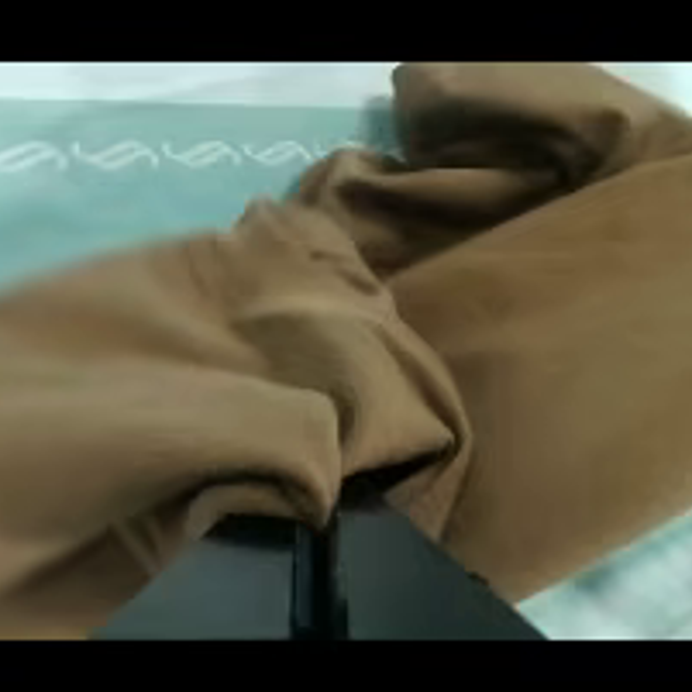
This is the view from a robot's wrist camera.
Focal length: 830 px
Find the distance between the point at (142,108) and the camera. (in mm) 298 mm from the camera.
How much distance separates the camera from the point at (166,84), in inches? Roughly 12.0 in from the viewpoint.
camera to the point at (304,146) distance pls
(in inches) Maybe 13.5 in.
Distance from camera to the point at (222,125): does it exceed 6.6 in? Yes
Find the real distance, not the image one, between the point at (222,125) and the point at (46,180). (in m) It comes to 0.074 m.
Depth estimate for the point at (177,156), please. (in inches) Estimated at 12.0 in.
